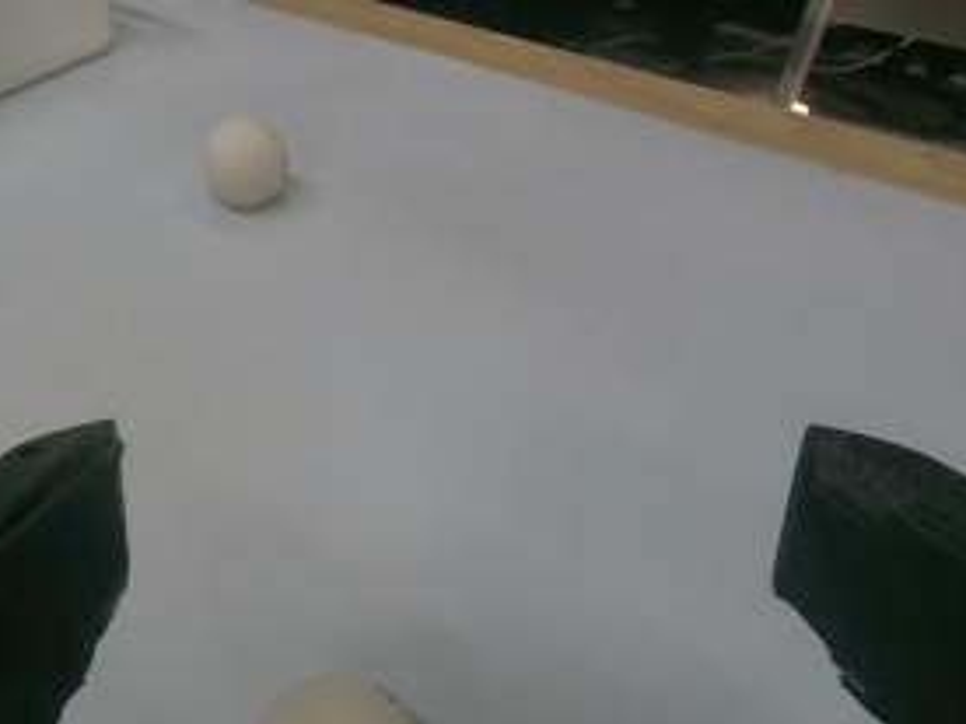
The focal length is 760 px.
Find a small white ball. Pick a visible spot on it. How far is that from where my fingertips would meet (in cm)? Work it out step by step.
Where the fingertips would meet: pixel (433, 462), depth ≈ 11.2 cm
Small white ball: pixel (243, 148), depth ≈ 34.3 cm
Forward = object depth − fingertip depth = 34.3 − 11.2 = 23.1 cm
Right of the fingertips ≈ -6.7 cm
Down from the fingertips ≈ -12.8 cm
Distance = √(forward² + right² + down²) = √(23.1² + (-6.7)² + (-12.8)²) = 27.2 cm
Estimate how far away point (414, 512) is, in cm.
24.6
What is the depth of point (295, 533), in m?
0.241
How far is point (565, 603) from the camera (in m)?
0.224
